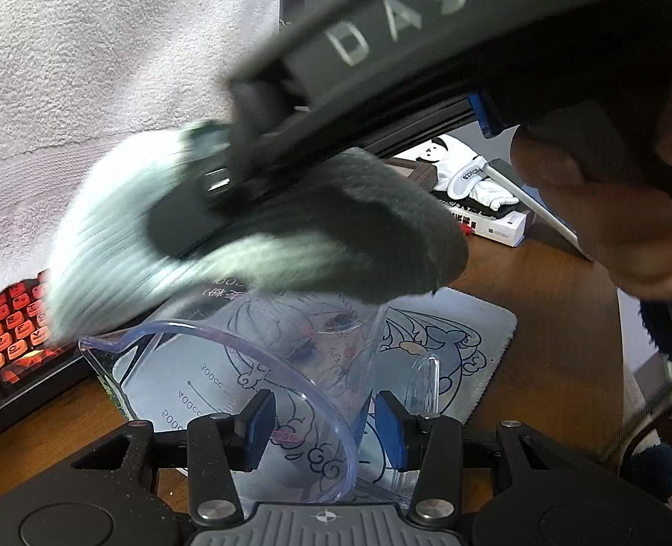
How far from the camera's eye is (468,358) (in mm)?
197

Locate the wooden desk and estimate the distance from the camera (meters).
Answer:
(550, 316), 0.241 meters

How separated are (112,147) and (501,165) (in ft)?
1.314

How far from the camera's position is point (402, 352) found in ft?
0.668

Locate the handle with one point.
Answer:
[426, 380]

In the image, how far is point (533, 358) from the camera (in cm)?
20.2

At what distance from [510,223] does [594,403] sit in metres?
0.217

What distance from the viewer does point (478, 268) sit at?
0.300 m

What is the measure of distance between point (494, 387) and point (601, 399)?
75mm

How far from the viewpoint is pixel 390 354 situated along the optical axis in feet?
0.665

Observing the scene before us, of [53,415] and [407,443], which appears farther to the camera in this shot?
[53,415]

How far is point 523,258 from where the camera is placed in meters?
0.325

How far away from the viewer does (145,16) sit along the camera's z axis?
0.249m

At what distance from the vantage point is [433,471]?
0.218ft

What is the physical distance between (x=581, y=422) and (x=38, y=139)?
0.426 meters

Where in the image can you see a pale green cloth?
[128, 247]

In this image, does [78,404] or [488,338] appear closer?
[78,404]

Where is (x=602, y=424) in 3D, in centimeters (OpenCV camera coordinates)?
(15.0, 8.0, 15.3)

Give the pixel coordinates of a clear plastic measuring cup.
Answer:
[277, 356]

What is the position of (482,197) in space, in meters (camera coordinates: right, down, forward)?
(0.149, -0.080, 0.352)

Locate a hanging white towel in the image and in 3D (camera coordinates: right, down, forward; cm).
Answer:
(79, 93), at (-21.5, -16.1, 23.0)
